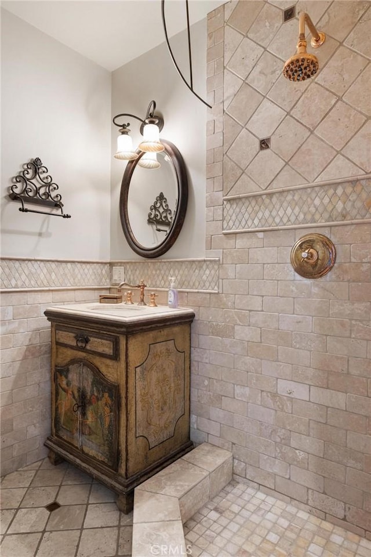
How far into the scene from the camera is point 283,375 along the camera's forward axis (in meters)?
1.70

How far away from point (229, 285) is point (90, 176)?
4.48 feet

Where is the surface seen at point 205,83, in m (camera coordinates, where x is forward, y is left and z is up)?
(2.00, -0.12, 1.20)

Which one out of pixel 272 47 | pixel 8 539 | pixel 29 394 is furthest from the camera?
pixel 29 394

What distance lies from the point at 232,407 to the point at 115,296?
3.46ft

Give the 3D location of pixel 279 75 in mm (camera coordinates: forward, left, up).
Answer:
(1701, -488, 1060)

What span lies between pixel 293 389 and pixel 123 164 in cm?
194

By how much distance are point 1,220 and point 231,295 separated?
56.0 inches

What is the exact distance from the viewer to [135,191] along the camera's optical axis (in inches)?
92.7

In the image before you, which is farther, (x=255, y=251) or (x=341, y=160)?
(x=255, y=251)

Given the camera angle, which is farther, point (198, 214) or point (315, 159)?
point (198, 214)

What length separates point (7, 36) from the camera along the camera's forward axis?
1946 mm

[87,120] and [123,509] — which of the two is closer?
[123,509]

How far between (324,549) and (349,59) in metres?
2.17

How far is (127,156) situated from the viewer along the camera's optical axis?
85.7 inches

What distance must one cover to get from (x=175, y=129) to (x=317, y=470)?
2.12 meters

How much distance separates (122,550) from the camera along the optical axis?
4.57ft

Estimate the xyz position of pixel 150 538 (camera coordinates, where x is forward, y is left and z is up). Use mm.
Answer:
(1273, 137, -1015)

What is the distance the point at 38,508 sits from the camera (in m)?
1.63

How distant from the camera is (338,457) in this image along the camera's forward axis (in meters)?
1.53

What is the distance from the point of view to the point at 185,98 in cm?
210

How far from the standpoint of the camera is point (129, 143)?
219 cm

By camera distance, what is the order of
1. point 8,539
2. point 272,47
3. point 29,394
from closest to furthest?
point 8,539 → point 272,47 → point 29,394
